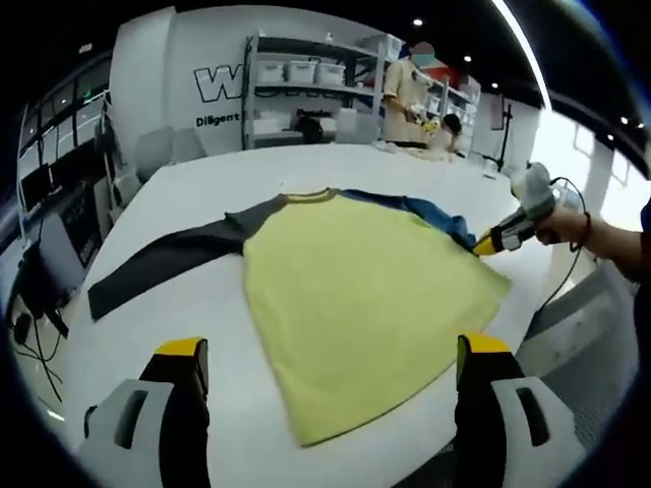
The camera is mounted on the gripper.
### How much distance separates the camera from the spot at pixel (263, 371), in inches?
6.5in

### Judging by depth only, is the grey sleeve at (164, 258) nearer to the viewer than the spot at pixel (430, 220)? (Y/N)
Y

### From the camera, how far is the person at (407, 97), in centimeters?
120.4cm

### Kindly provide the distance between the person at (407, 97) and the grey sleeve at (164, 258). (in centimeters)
163.5cm

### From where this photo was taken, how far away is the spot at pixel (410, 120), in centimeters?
122.0cm

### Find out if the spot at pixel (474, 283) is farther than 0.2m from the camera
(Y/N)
Y

